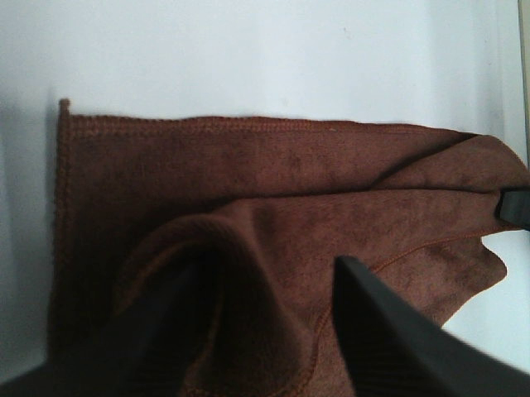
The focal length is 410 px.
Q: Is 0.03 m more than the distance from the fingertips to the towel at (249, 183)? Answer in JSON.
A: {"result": false}
